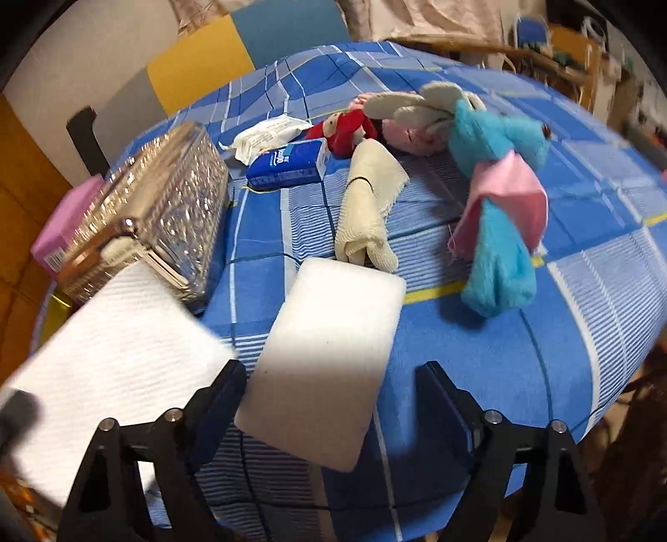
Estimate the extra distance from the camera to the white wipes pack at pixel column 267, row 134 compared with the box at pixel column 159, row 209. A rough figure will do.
140 mm
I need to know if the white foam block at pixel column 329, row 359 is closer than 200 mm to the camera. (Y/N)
Y
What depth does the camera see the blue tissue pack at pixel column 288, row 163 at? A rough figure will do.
209 mm
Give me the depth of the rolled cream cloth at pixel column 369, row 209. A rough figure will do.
128 mm
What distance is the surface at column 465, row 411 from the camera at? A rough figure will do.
71 mm
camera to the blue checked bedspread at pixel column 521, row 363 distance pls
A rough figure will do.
102 mm
